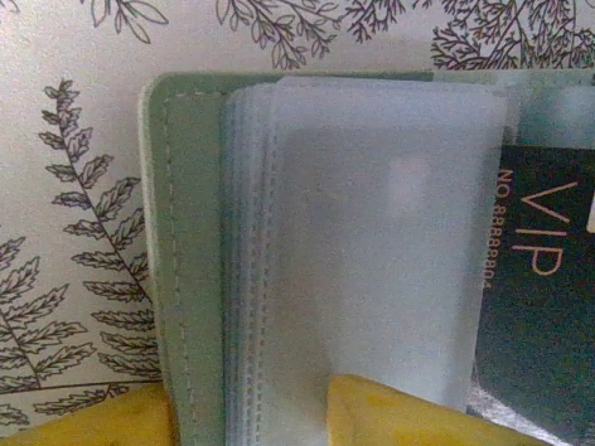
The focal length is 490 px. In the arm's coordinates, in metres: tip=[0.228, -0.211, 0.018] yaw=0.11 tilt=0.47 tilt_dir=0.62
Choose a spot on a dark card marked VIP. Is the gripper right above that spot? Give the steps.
Dark card marked VIP: pixel (562, 324)
Spot straight below the gripper: (254, 402)
Error right in the picture ~ 0.061 m
Error up in the picture ~ 0.011 m
Picture right, in the arm's axes = (cos(yaw), sin(yaw)) = (cos(0.11), sin(0.11)) = (0.994, 0.110)
Picture up, in the arm's axes = (-sin(yaw), cos(yaw)) = (-0.110, 0.994)
Move = error right * picture right + error up * picture up = 0.061 * (0.994, 0.110) + 0.011 * (-0.110, 0.994) = (0.059, 0.018) m
New position = tip + move = (0.228, -0.211) + (0.059, 0.018) = (0.287, -0.193) m
Length of the move = sqrt(0.059**2 + 0.018**2) = 0.062 m
Lined up (within 0.02 m)? 0.062 >= 0.02, so no
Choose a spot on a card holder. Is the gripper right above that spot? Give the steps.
Card holder: pixel (190, 234)
Spot straight below the gripper: (254, 402)
Error right in the picture ~ -0.012 m
Error up in the picture ~ 0.036 m
Picture right, in the arm's axes = (cos(yaw), sin(yaw)) = (cos(0.11), sin(0.11)) = (0.994, 0.110)
Picture up, in the arm's axes = (-sin(yaw), cos(yaw)) = (-0.110, 0.994)
Move = error right * picture right + error up * picture up = -0.012 * (0.994, 0.110) + 0.036 * (-0.110, 0.994) = (-0.016, 0.034) m
New position = tip + move = (0.228, -0.211) + (-0.016, 0.034) = (0.212, -0.177) m
Length of the move = sqrt((-0.016)**2 + 0.034**2) = 0.038 m
Lined up (within 0.02 m)? 0.038 >= 0.02, so no
